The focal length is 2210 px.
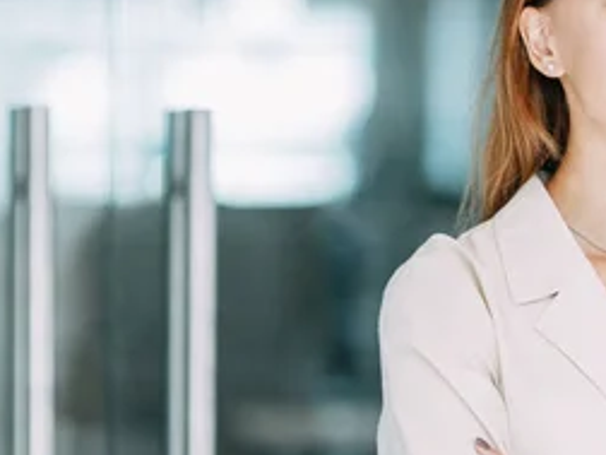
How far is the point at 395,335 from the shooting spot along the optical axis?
7.14ft

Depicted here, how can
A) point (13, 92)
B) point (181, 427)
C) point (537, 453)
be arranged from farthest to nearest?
1. point (13, 92)
2. point (181, 427)
3. point (537, 453)

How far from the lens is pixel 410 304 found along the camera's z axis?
2.18 metres

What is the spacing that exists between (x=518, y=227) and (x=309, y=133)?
4.80ft

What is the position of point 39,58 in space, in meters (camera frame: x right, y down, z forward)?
(-0.43, -0.27, 3.63)

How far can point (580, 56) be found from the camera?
2.20 metres

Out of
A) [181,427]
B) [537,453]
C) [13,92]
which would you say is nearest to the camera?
[537,453]

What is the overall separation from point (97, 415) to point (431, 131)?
726 millimetres

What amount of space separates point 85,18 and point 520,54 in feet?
4.77

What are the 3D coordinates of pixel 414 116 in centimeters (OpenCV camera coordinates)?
(19, -18, 368)

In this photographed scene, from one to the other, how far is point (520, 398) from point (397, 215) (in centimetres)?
155

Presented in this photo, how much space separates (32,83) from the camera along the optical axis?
143 inches

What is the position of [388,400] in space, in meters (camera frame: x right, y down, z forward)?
(0.08, 0.17, 2.19)

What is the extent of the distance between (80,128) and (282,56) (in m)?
0.35

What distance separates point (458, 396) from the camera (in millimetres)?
2137

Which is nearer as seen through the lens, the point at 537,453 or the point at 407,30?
the point at 537,453

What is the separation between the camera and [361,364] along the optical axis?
12.2 ft

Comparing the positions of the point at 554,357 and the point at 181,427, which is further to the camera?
the point at 181,427

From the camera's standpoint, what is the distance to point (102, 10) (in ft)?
11.9

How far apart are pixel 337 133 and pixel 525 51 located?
4.56ft

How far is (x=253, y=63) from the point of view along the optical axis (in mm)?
3690

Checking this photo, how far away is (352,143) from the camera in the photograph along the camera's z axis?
145 inches

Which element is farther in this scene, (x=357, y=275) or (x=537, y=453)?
(x=357, y=275)
